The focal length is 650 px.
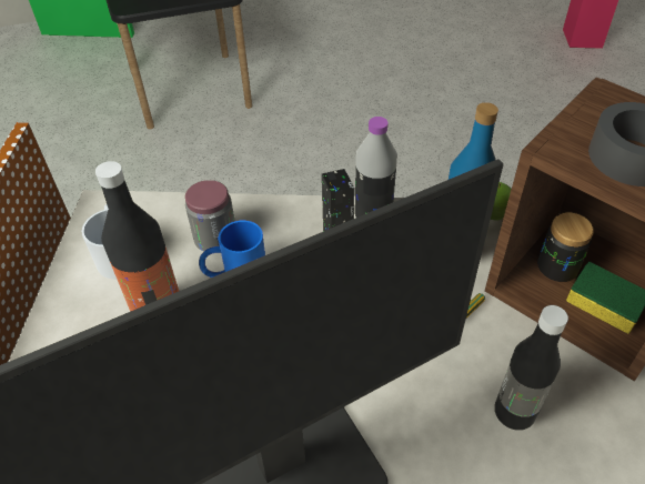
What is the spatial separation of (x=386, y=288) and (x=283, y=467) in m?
0.33

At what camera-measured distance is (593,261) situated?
3.483ft

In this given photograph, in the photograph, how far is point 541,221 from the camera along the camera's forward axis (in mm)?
1048

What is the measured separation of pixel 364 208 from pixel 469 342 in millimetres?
288

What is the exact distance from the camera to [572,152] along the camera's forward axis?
0.82m

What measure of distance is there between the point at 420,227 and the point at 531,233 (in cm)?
49.9

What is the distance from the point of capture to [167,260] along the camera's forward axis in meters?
0.93

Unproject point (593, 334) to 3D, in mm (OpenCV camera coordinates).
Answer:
(415, 143, 965)

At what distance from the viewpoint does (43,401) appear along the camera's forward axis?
50.5 centimetres

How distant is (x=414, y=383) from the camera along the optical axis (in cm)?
93.8

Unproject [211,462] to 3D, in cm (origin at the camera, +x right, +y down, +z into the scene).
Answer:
(-11.7, 23.4, 70.4)

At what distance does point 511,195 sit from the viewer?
883 mm

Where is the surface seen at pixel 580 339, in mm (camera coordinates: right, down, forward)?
(392, 148, 960)

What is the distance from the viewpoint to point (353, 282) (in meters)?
0.61

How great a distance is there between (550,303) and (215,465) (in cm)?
57.7

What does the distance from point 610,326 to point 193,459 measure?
654 mm

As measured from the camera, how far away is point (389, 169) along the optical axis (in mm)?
1037

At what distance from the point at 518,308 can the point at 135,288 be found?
57.9 centimetres
